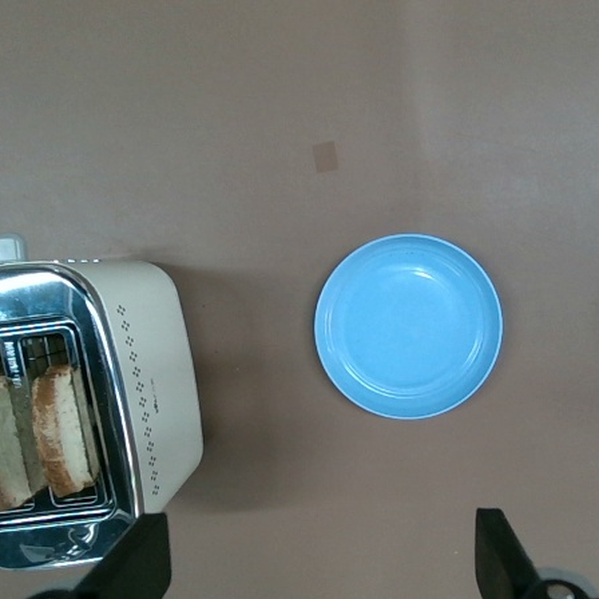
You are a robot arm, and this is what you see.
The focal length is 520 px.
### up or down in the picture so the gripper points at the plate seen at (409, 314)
up

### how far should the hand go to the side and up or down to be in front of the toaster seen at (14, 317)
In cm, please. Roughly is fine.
25 cm to the left and 5 cm up

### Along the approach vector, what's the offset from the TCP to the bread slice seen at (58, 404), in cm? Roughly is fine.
21 cm

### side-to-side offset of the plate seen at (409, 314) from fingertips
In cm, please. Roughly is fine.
7 cm to the right

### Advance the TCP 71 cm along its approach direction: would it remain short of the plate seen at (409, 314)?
no

